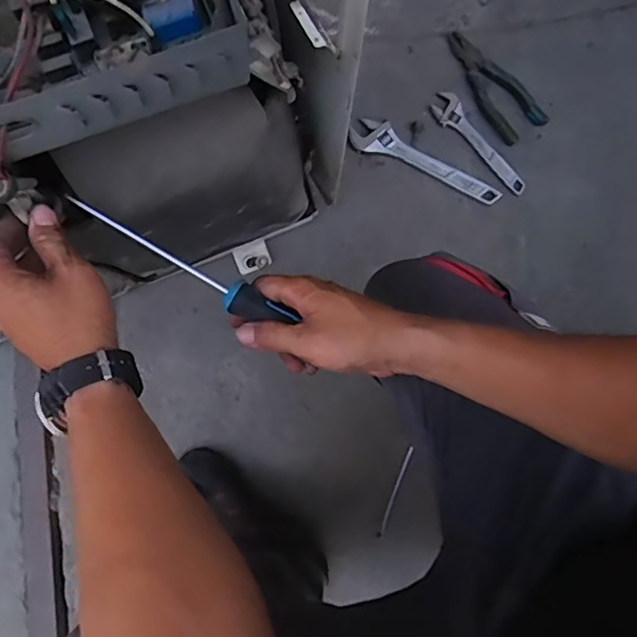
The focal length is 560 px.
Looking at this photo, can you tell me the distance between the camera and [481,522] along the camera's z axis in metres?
0.495

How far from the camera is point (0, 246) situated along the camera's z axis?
1.287 feet

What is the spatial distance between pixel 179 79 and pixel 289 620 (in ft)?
1.305

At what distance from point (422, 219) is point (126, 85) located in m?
0.583

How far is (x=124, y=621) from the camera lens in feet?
0.932

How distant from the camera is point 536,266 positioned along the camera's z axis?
832 mm

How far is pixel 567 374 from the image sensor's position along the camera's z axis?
0.379m

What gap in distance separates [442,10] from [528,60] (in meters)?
0.159

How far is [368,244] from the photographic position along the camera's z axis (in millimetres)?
842

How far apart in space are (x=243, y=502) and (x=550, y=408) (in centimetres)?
49.2

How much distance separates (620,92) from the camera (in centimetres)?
80.9

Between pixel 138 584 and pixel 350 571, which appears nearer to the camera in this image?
pixel 138 584

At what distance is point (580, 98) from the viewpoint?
81.8 centimetres

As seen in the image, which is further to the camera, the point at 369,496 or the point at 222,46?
the point at 369,496

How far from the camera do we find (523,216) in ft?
2.742

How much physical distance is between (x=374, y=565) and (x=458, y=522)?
1.031ft

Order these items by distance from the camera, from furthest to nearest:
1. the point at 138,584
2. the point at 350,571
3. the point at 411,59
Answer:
the point at 411,59
the point at 350,571
the point at 138,584

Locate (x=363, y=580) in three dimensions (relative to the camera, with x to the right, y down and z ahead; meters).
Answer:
(0.061, 0.352, 0.772)

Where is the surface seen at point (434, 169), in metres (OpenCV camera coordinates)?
(0.175, -0.227, 0.833)

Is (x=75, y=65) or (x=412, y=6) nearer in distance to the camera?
(x=75, y=65)

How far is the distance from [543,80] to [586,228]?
0.236 metres

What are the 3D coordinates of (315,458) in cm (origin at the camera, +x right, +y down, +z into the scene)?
(-0.5, 20.1, 81.4)

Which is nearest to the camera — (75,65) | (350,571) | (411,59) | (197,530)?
(197,530)
